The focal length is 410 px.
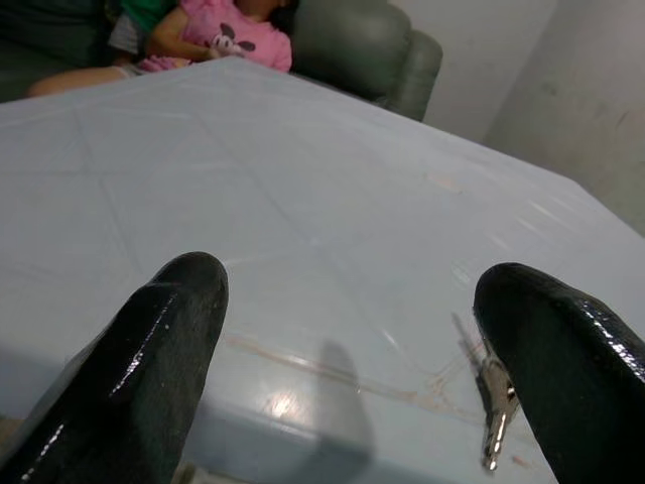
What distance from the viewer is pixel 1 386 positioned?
0.489ft

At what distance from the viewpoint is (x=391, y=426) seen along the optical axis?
17.0 cm

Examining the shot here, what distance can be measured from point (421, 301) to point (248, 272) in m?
0.110

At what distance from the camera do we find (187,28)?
1196 millimetres

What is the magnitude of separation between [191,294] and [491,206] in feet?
1.575

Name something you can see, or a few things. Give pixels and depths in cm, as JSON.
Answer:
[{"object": "single loose key", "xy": [497, 400], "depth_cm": 20.0}]

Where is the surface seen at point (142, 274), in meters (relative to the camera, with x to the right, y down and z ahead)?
(-0.087, 0.015, 0.192)

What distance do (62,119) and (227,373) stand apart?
251mm

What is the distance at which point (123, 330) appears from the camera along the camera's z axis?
6.6 cm

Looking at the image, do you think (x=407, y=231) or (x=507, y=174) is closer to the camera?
(x=407, y=231)

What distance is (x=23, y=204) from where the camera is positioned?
0.204 m

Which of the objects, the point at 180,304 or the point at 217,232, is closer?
the point at 180,304

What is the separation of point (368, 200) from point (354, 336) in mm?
191

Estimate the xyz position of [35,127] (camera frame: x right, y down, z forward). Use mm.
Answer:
(-197, -77, 276)

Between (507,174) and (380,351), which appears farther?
(507,174)

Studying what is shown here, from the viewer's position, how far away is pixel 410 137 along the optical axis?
699 mm

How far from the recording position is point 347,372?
7.36 inches

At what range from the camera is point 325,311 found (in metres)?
0.218
